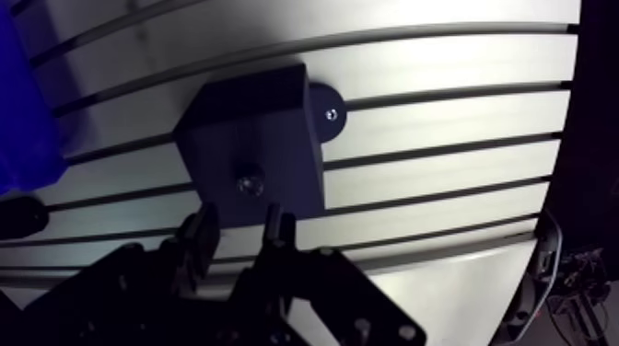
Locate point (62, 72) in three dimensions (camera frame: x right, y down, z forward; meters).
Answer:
(-0.196, -0.089, 0.224)

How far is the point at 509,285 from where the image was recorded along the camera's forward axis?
376 mm

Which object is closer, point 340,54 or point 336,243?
point 340,54

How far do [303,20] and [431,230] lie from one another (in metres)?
0.228

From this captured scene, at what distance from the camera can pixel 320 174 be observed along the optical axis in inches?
8.50

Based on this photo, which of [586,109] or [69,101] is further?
[586,109]

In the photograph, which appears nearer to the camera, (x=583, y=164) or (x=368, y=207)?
(x=368, y=207)

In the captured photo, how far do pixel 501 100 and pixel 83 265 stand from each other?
0.488 meters

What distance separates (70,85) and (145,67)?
74 mm

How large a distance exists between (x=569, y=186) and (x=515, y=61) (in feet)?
5.924

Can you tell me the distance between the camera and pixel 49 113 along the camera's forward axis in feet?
0.788

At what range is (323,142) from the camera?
0.252m

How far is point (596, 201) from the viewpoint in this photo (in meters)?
1.583

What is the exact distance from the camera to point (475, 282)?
0.369m

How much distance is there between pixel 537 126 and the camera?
25.5cm

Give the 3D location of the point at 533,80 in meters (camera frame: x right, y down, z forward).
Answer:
(0.181, -0.081, 0.229)

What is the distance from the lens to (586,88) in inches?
46.35

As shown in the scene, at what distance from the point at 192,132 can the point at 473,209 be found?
0.865 ft

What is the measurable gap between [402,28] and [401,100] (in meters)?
0.055

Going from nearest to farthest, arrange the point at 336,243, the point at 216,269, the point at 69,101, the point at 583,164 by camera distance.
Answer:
1. the point at 69,101
2. the point at 336,243
3. the point at 216,269
4. the point at 583,164

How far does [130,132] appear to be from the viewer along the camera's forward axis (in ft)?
0.860

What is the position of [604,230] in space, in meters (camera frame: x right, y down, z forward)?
(2.014, 0.323, 1.729)

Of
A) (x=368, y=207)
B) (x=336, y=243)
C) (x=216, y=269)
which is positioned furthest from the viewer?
(x=216, y=269)
